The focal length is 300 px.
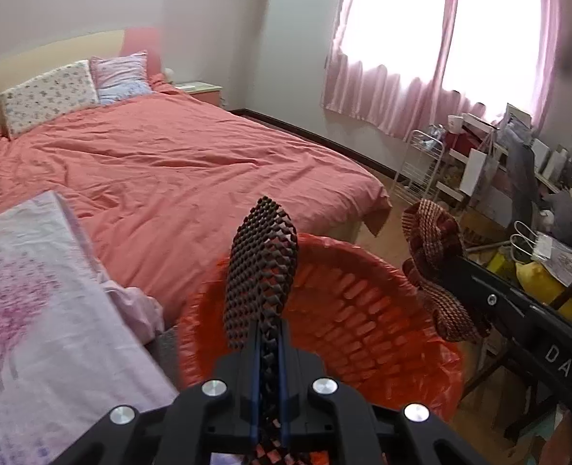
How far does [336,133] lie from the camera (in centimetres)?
258.8

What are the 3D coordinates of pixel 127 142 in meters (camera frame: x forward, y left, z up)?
(1.152, 0.699, 0.418)

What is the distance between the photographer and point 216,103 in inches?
90.61

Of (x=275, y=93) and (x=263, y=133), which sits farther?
(x=275, y=93)

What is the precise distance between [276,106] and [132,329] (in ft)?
9.232

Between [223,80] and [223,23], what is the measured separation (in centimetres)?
62.7

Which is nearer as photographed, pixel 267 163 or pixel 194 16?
pixel 267 163

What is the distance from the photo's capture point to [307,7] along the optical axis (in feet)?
7.057

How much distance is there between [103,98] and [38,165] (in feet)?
3.002

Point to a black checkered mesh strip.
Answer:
(261, 277)

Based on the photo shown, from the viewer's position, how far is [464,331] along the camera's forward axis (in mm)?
135

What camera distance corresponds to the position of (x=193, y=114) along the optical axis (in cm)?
149.7

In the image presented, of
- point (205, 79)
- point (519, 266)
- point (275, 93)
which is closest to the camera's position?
point (519, 266)

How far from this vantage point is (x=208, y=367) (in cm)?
22.9

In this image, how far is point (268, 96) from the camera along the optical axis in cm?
285.4

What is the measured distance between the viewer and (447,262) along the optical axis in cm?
14.6

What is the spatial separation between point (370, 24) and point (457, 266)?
2.490m

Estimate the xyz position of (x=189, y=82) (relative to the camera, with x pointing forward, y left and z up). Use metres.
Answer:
(2.385, 0.859, 1.403)
